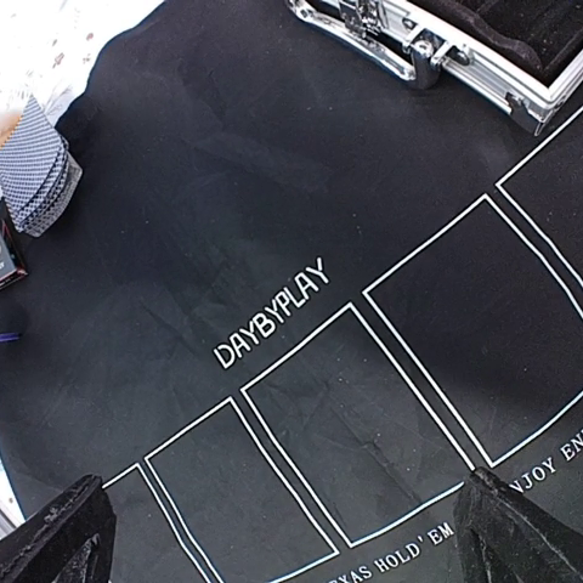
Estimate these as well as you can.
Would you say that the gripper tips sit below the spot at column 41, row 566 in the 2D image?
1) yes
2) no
2)

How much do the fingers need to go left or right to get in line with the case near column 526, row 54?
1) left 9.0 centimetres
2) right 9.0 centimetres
2)

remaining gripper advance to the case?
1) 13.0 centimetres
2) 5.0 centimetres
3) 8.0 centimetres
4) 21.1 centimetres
3)

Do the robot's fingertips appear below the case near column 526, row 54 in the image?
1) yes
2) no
1)

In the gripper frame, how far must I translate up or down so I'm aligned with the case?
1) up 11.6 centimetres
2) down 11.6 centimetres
1)

